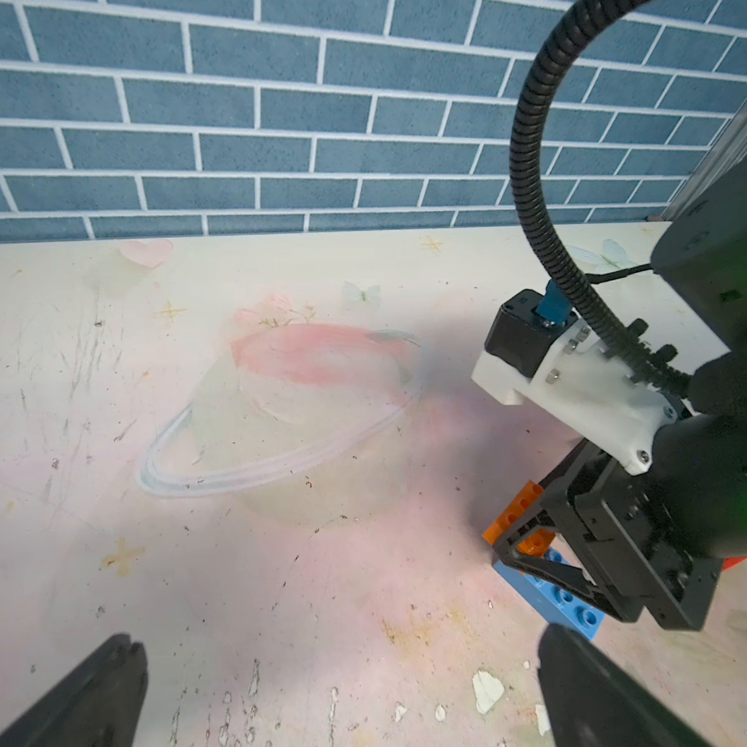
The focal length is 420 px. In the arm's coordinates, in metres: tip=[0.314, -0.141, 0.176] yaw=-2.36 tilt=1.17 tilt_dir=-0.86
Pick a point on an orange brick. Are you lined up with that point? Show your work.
Orange brick: pixel (535, 546)
Going straight down, the gripper lands at: (289, 717)
Gap right in the picture ≈ 0.128 m
Gap up in the picture ≈ 0.069 m
Picture right, in the arm's axes = (cos(yaw), sin(yaw)) = (cos(-2.36), sin(-2.36)) = (-0.710, -0.704)
Picture up, in the arm's axes = (-sin(yaw), cos(yaw)) = (0.704, -0.710)
Move = gap right × picture right + gap up × picture up = 0.128 × (-0.710, -0.704) + 0.069 × (0.704, -0.710) = (-0.042, -0.139) m
Goal = tip + move = (0.314, -0.141) + (-0.042, -0.139) = (0.272, -0.280) m
Distance to move = √((-0.042)² + (-0.139)²) = 0.145 m
Lined up (within 0.02 m)? 0.145 ≥ 0.02, so no
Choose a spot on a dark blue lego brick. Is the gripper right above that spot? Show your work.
Dark blue lego brick: pixel (563, 610)
Going straight down, the gripper lands at: (289, 717)
Gap right in the picture ≈ 0.149 m
Gap up in the picture ≈ 0.044 m
Picture right, in the arm's axes = (cos(yaw), sin(yaw)) = (cos(-2.36), sin(-2.36)) = (-0.710, -0.704)
Picture up, in the arm's axes = (-sin(yaw), cos(yaw)) = (0.704, -0.710)
Move = gap right × picture right + gap up × picture up = 0.149 × (-0.710, -0.704) + 0.044 × (0.704, -0.710) = (-0.075, -0.136) m
Goal = tip + move = (0.314, -0.141) + (-0.075, -0.136) = (0.239, -0.277) m
Distance to move = √((-0.075)² + (-0.136)²) = 0.155 m
Lined up (within 0.02 m)? 0.155 ≥ 0.02, so no
